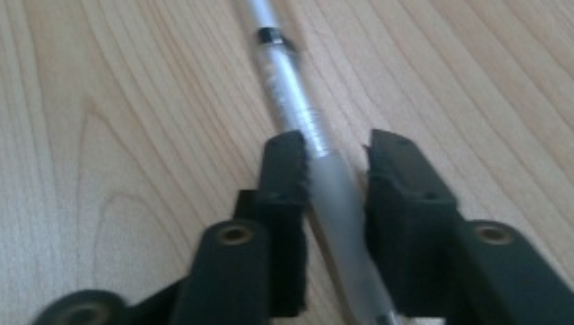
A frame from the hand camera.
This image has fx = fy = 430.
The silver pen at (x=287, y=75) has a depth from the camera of 12.3 cm.
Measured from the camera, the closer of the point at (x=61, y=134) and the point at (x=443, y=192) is the point at (x=443, y=192).
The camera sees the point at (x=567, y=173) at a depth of 11.2 cm.
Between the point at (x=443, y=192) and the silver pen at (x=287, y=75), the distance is 6.6 cm.
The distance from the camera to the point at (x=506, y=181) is 11.2 cm.
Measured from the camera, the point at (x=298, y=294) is 7.5 cm away.
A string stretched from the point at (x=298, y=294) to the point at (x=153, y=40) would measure 9.6 cm.
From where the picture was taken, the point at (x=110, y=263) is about 11.0 cm away.
